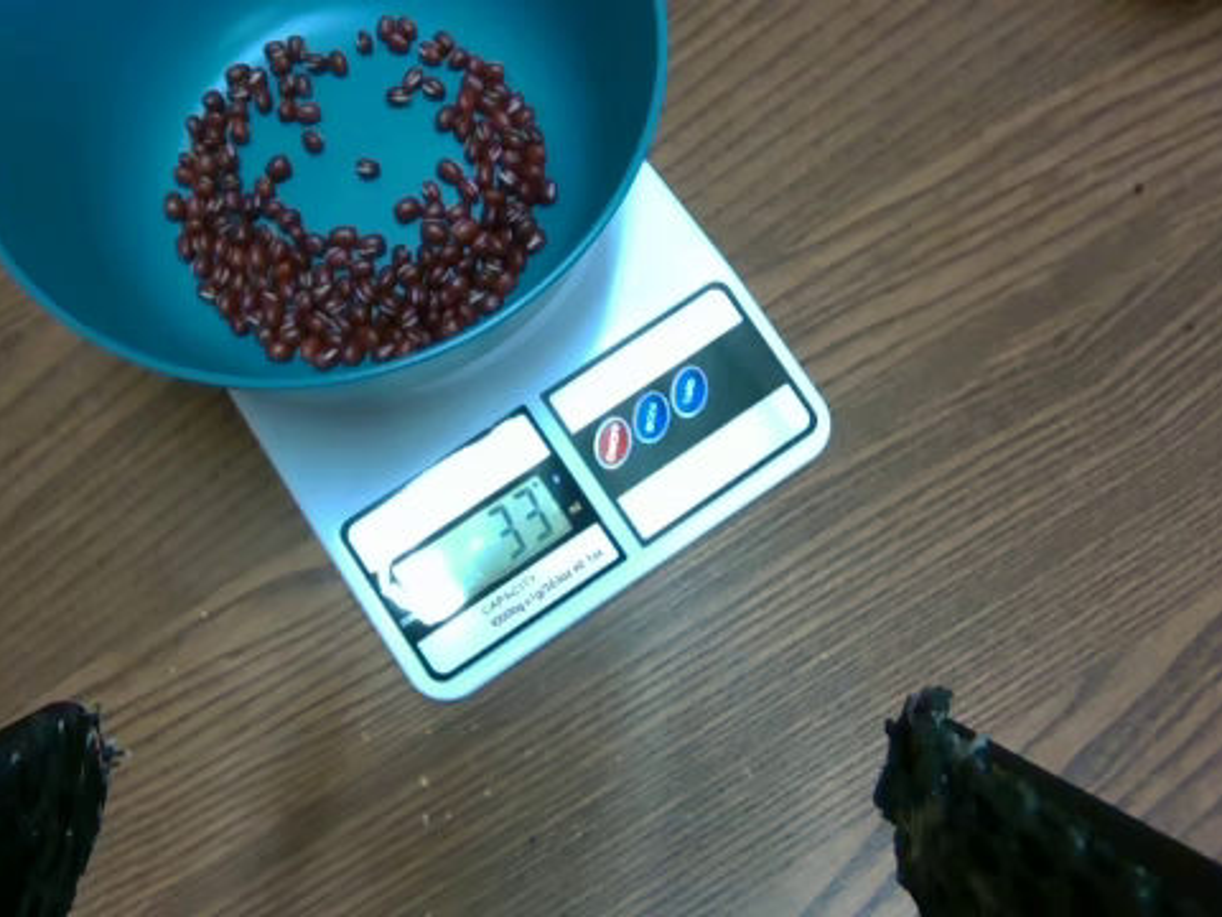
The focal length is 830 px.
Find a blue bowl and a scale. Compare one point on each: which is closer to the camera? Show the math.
Blue bowl: pixel (77, 77), depth ≈ 22.2 cm
Scale: pixel (507, 482), depth ≈ 25.0 cm
Compare the depths: 22.2 < 25.0
Answer: blue bowl
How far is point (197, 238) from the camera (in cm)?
24.2
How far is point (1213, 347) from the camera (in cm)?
27.0
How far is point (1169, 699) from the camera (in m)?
0.248
